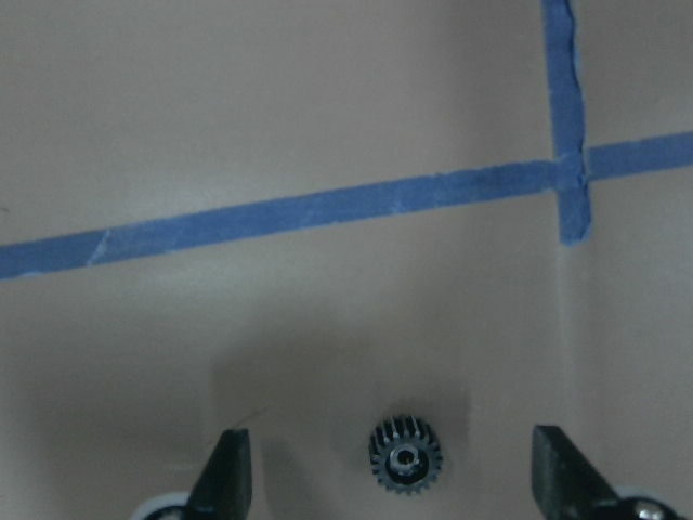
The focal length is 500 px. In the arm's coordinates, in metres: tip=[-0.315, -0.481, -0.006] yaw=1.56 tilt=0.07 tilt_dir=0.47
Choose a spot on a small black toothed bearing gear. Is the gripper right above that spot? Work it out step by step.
Small black toothed bearing gear: pixel (405, 449)
Where the gripper would land: (388, 441)
Offset right in the picture ≈ 0.005 m
Offset up in the picture ≈ 0.000 m
Picture right, in the arm's axes = (cos(yaw), sin(yaw)) = (cos(1.56), sin(1.56)) = (0.011, 1.000)
Picture up, in the arm's axes = (-sin(yaw), cos(yaw)) = (-1.000, 0.011)
Move = offset right × picture right + offset up × picture up = 0.005 × (0.011, 1.000) + 0.000 × (-1.000, 0.011) = (0.000, 0.005) m
New position = tip + move = (-0.315, -0.481) + (0.000, 0.005) = (-0.315, -0.476) m
Distance to move = √(0.000² + 0.005²) = 0.005 m
Lined up (within 0.02 m)? 0.005 < 0.02, so yes
